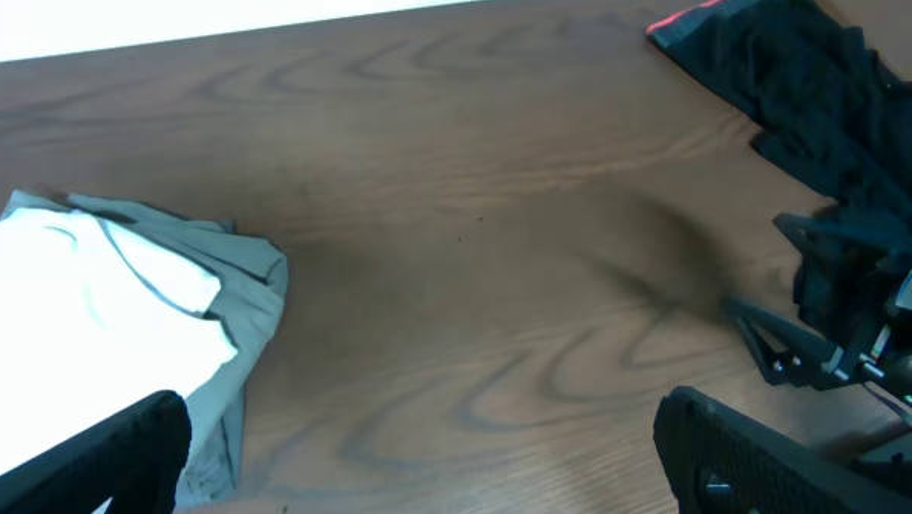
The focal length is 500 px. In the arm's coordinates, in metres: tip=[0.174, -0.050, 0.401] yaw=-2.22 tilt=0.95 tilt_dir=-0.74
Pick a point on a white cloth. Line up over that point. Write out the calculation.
White cloth: at (62, 339)
Spot straight below the gripper: (364, 482)
Offset right in the picture ≈ -0.242 m
Offset up in the picture ≈ 0.090 m
Picture right, in the arm's axes = (cos(yaw), sin(yaw)) = (cos(-2.22), sin(-2.22)) = (-0.605, -0.797)
Picture up, in the arm's axes = (-sin(yaw), cos(yaw)) = (0.797, -0.605)
Move = offset right × picture right + offset up × picture up = -0.242 × (-0.605, -0.797) + 0.090 × (0.797, -0.605) = (0.218, 0.138) m
Goal = tip + move = (0.174, -0.050) + (0.218, 0.138) = (0.392, 0.088) m
Length of the move = √(0.218² + 0.138²) = 0.258 m
Lined up before moving (within 0.02 m)? 0.258 ≥ 0.02, so no
